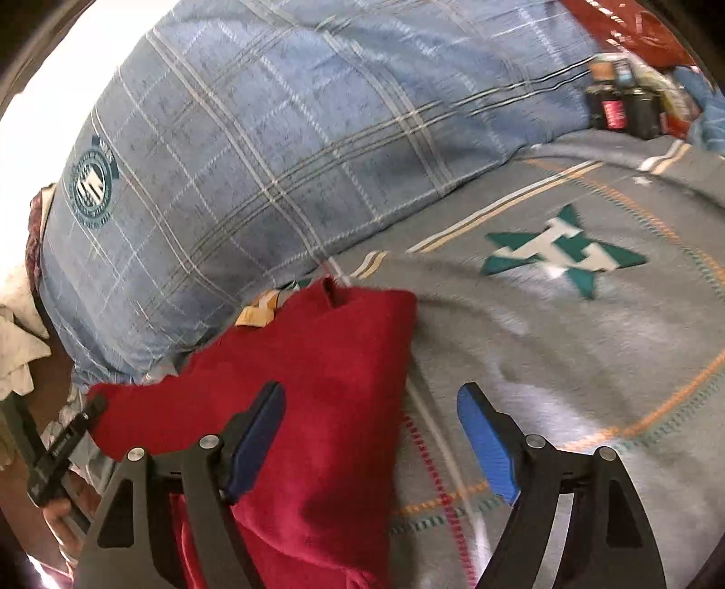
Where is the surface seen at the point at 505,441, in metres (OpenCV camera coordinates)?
(0.042, 0.040, 0.071)

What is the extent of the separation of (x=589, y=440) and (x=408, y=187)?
0.250 m

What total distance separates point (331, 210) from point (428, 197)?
0.097 metres

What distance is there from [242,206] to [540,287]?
279 millimetres

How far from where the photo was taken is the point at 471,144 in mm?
220

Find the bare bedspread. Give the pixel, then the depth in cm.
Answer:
[566,353], 12.0 cm

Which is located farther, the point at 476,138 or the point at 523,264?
the point at 476,138

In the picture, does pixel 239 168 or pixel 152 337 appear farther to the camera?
pixel 152 337

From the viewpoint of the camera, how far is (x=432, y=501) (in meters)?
0.121

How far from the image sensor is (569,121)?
195 mm

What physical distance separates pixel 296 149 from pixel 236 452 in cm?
25.3

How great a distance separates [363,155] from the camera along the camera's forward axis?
9.01 inches

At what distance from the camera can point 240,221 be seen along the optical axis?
0.267 metres

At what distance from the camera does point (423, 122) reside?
0.207 meters

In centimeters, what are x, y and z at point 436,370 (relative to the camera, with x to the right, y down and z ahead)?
(4.1, 3.5, 15.9)

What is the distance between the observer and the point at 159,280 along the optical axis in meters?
0.301

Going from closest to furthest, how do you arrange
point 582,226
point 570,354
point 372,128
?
point 570,354
point 582,226
point 372,128

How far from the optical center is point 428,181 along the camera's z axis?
246mm
